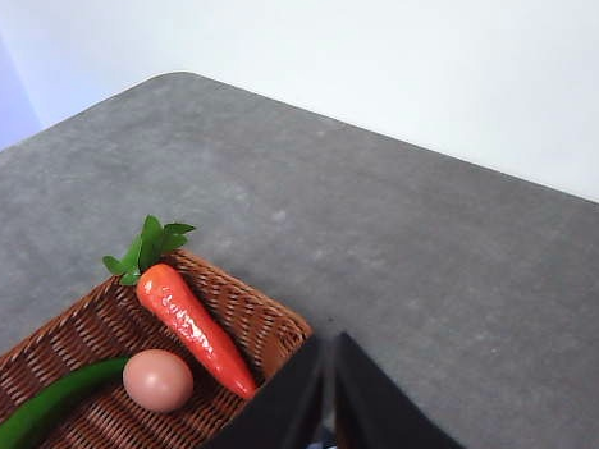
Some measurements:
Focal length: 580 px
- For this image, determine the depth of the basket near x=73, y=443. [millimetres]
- Looks like 445 mm.
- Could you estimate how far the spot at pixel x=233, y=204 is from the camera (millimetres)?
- I'd say 690 mm.
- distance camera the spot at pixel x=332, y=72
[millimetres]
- I'd say 779 mm.
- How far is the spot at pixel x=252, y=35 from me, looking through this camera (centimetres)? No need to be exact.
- Estimated at 84 cm.
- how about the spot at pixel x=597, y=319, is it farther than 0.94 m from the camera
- No
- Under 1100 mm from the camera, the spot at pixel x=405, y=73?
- Yes
